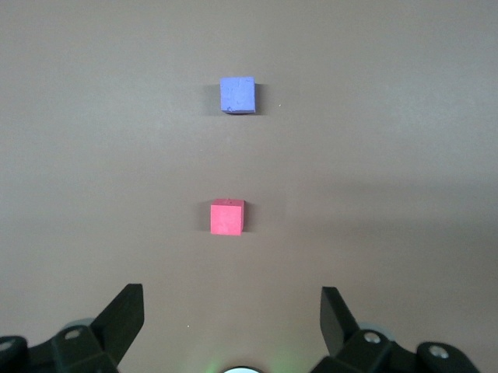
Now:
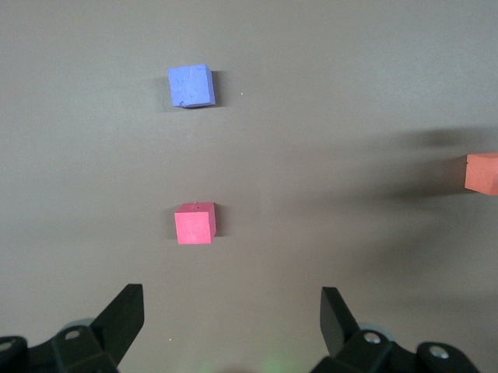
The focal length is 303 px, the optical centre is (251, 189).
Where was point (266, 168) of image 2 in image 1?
[294, 173]
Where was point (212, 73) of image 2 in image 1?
[256, 85]
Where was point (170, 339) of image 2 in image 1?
[187, 327]
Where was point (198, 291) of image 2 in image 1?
[219, 281]
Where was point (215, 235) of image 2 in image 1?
[243, 230]
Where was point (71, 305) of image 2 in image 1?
[99, 285]
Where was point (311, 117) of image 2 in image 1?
[339, 131]
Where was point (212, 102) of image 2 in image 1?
[254, 110]
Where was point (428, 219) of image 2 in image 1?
[436, 232]
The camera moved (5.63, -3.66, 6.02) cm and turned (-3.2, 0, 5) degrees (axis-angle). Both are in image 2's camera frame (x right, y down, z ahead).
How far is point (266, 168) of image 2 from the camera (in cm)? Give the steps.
Same point in image 1: (294, 173)
Lens distortion: small
Without the rotation = (294, 173) rotated by (3.2, 0, -5) degrees = (292, 152)
Shift in x = 292 - 266 = 26 px
Pixels from centre = 292 - 251 = 41 px
Depth = (focal length * move right - pixels from centre * move ahead) / shift = (303 * 5.63 - 41 * 6.02) / 26 = (1705.89 - 246.82) / 26 = 1459.07 / 26 = 56.1 cm
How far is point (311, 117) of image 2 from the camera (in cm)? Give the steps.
Same point in image 1: (339, 131)
Lens distortion: small
Without the rotation = (339, 131) rotated by (3.2, 0, -5) degrees = (334, 106)
Shift in x = 334 - 311 = 23 px
Pixels from centre = 334 - 251 = 83 px
Depth = (focal length * move right - pixels from centre * move ahead) / shift = (303 * 5.63 - 83 * 6.02) / 23 = (1705.89 - 499.66) / 23 = 1206.23 / 23 = 52.4 cm
